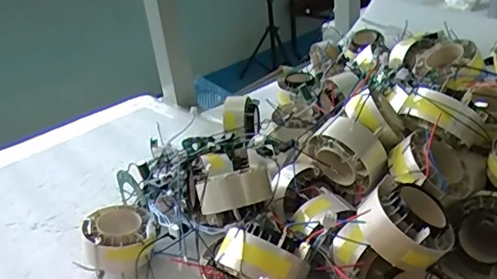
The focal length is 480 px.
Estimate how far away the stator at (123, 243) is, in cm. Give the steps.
Endpoints: (81, 235), (156, 235)
Physical size: about 7.0 cm
Size in pixels = 156 - 81 = 75 px
Distance from the camera = focal length * physical size / size in pixels = 480 * 7.0 / 75 = 44.8 cm
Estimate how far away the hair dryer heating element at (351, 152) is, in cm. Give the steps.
Endpoints: (320, 126), (377, 183)
Physical size: about 6.9 cm
Size in pixels = sqrt((377 - 320)^2 + (183 - 126)^2) = 81 px
Distance from the camera = focal length * physical size / size in pixels = 480 * 6.9 / 81 = 40.9 cm
